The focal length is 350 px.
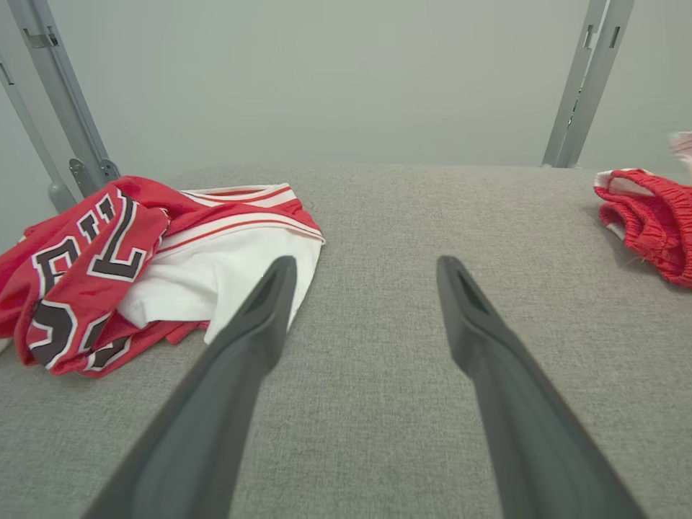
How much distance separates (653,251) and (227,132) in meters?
0.733

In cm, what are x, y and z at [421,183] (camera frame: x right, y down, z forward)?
(8.3, -8.4, 38.5)

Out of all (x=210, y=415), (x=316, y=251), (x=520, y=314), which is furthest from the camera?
(x=316, y=251)

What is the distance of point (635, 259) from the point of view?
0.262 meters

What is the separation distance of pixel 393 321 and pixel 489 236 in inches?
4.93

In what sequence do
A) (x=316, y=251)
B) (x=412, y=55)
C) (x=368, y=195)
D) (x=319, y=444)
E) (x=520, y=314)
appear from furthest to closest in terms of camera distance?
(x=412, y=55) > (x=368, y=195) > (x=316, y=251) > (x=520, y=314) > (x=319, y=444)

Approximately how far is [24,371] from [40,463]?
0.074 m

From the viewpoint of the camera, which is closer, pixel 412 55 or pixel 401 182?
pixel 401 182

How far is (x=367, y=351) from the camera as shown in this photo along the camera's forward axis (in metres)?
0.213

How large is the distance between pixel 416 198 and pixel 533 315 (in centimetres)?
16.5

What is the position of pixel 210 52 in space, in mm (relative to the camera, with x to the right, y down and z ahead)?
(-252, -387, 643)

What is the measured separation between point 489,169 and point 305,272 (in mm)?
289

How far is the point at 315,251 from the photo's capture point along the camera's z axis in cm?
27.2

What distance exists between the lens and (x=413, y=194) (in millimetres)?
358

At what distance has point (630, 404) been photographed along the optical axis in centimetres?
18.1

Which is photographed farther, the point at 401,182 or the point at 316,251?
the point at 401,182

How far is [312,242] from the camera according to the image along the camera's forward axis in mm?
277

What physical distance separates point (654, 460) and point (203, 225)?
29.6 cm

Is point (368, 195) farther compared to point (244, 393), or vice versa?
point (368, 195)

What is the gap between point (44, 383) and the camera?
8.38 inches

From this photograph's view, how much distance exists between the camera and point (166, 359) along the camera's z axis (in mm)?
218

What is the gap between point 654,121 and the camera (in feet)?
2.144

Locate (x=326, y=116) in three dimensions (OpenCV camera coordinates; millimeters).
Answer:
(-38, -290, 704)
